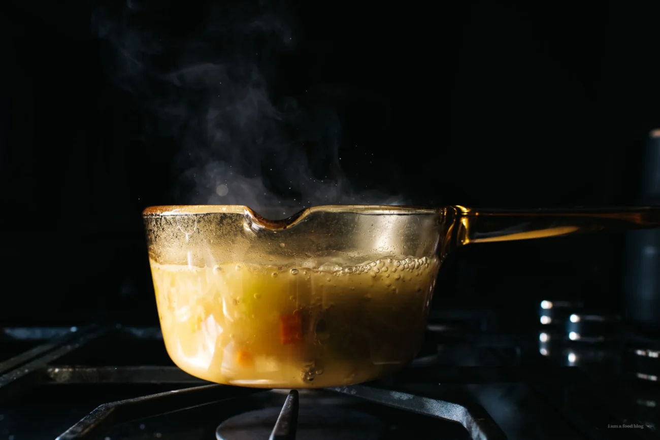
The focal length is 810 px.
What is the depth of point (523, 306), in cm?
64.6
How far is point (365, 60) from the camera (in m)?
0.629
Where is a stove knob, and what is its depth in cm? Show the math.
Position in the image: (592, 327)
Edges: (565, 327), (618, 327)
Span in the image = 618 − 565 = 53 px
True span ≈ 3.8 cm
Depth = focal length × true span ÷ span in the image = 810 × 3.8 ÷ 53 = 58.1 cm
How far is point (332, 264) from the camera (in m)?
0.400
